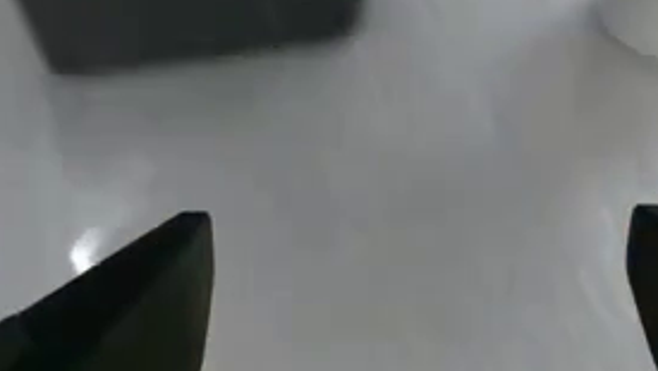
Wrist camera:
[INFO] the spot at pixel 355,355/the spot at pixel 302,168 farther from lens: spot at pixel 302,168
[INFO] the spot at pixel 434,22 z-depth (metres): 0.438
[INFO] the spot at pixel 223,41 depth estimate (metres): 0.400
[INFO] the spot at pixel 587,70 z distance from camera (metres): 0.412
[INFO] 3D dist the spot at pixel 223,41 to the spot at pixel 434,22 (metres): 0.122
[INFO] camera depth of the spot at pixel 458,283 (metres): 0.329
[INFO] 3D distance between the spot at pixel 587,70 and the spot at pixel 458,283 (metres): 0.157
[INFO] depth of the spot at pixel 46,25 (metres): 0.378
